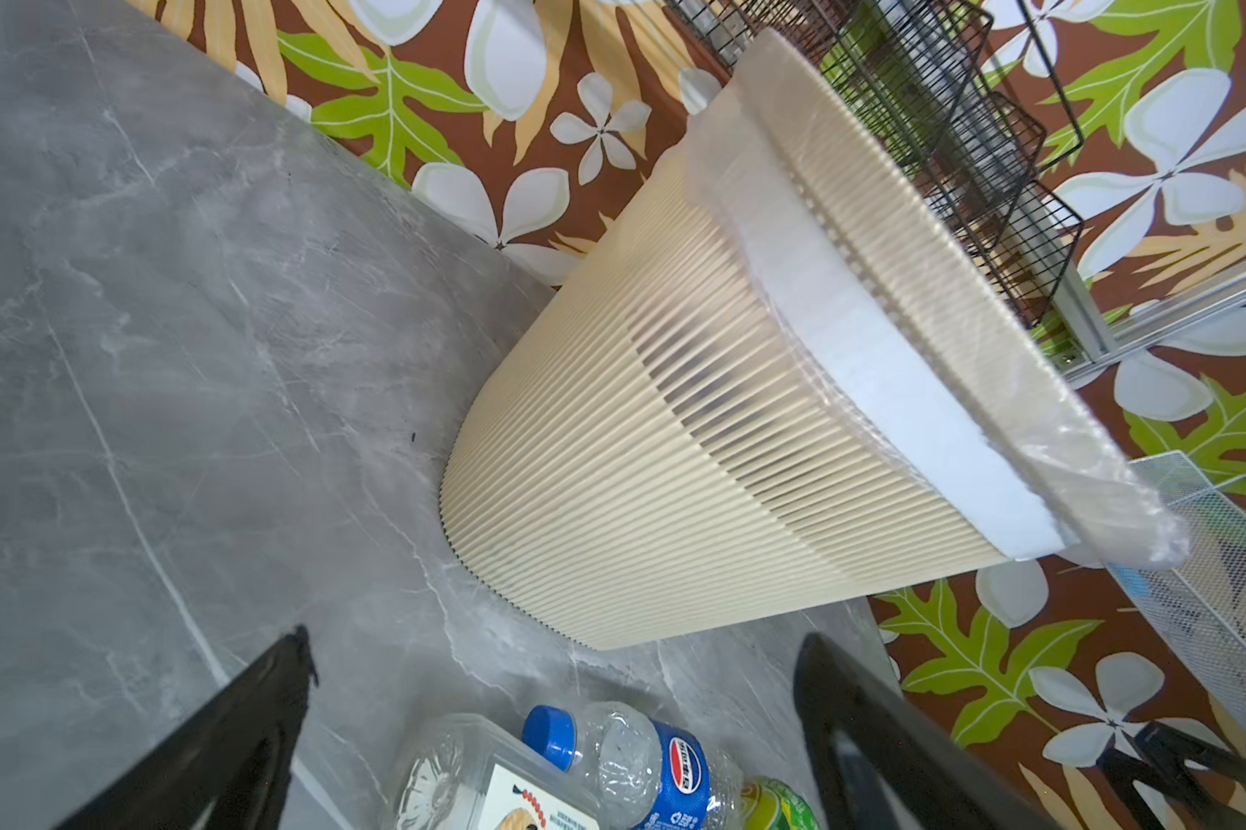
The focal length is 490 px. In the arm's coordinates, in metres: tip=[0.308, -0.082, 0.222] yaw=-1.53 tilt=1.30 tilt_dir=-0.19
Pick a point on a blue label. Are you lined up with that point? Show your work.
Blue label: at (681, 804)
Where the gripper would land if lowered straight down: (240, 794)
Offset right in the image ≈ 0.223 m
Offset up in the image ≈ 0.003 m
Image right, in the arm's axes = (cos(yaw), sin(yaw)) = (cos(-1.53), sin(-1.53)) = (0.041, -0.999)
Image up, in the arm's axes = (-sin(yaw), cos(yaw)) = (0.999, 0.041)
Move = offset right · image right + offset up · image up = 0.223 · (0.041, -0.999) + 0.003 · (0.999, 0.041) = (0.012, -0.223) m
Goal = tip + move = (0.308, -0.082) + (0.012, -0.223) = (0.320, -0.305) m
Length of the move = √(0.012² + (-0.223)²) = 0.223 m
Lined up (within 0.02 m)? 0.223 ≥ 0.02, so no
